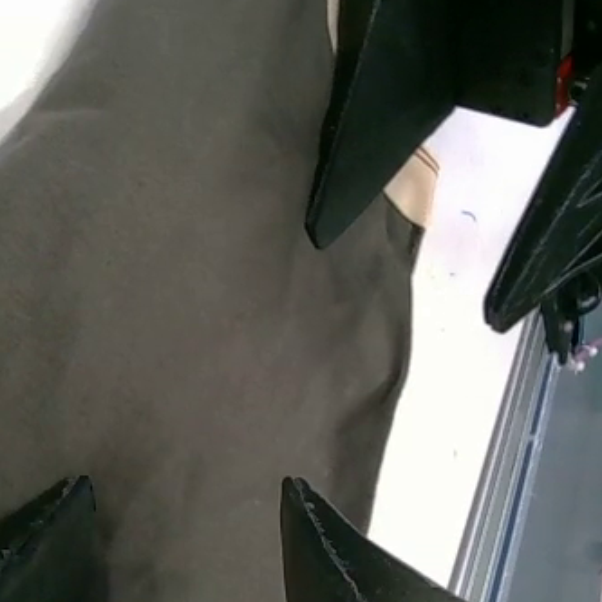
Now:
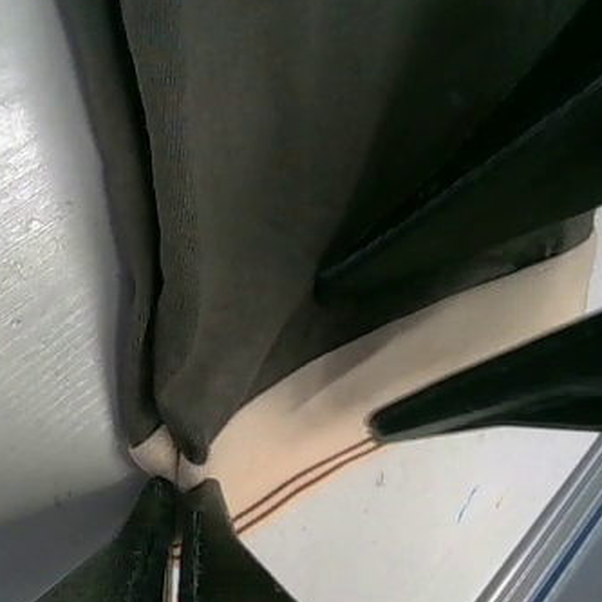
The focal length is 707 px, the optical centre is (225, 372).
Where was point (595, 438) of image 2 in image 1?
[457, 548]
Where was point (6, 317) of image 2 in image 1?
out of view
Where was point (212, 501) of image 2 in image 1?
on the gripper
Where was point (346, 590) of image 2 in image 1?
out of view
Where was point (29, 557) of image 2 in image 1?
out of view
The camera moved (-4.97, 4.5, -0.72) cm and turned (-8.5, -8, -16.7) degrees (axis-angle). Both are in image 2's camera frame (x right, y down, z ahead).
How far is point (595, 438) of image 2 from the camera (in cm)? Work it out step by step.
Match in image 1: (457, 548)
Lens distortion: small
With the camera's turn undone = (457, 548) rotated by (8.5, 8, 16.7) degrees = (513, 521)
Parallax in y = 521 − 438 = 83 px
Pixels from centre = 521 − 372 = 149 px
Depth = (focal length × move down − pixels from centre × move ahead) / parallax = (707 × 4.5 − 149 × (-0.72)) / 83 = (3181.5 − (-107.28)) / 83 = 3288.78 / 83 = 39.6 cm
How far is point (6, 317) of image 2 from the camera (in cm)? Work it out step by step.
Match in image 1: out of view, so can't triangulate
Depth by eye ≈ 11.2 cm
